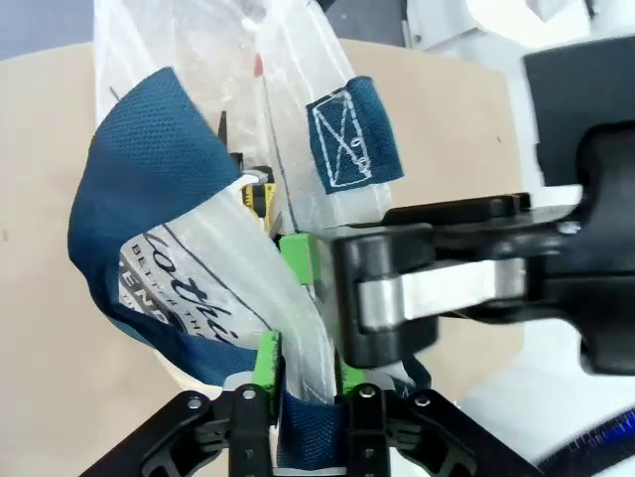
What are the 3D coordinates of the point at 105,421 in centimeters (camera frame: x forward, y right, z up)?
(33.2, -23.4, -20.1)

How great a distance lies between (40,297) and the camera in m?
0.309

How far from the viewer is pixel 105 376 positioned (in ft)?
1.104

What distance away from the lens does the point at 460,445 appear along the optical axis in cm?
7.3

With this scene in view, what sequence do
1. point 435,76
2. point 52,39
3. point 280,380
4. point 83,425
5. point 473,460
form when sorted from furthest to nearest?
point 52,39, point 435,76, point 83,425, point 280,380, point 473,460

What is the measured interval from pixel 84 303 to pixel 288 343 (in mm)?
316

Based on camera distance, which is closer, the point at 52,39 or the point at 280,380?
the point at 280,380

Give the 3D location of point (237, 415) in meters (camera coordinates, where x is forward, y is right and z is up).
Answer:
(0.087, -0.019, -0.045)

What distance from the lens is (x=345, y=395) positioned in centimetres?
10.4

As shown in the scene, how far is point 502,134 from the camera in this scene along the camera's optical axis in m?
0.660

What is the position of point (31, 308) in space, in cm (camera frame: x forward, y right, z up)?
(30.3, -30.1, -6.7)

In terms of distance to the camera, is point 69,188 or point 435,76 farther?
point 435,76

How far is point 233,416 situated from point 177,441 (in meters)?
0.017

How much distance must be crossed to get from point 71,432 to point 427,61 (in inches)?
29.51

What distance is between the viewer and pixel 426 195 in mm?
535

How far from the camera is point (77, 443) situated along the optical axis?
31.4 centimetres

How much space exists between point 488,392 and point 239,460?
99.1 centimetres

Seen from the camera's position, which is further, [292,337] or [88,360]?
[88,360]

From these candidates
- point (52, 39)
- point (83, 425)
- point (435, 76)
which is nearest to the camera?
point (83, 425)

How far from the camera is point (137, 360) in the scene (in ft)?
1.150

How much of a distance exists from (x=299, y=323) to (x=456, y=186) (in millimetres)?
534

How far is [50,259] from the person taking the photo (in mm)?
316

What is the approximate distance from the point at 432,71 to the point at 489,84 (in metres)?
0.197
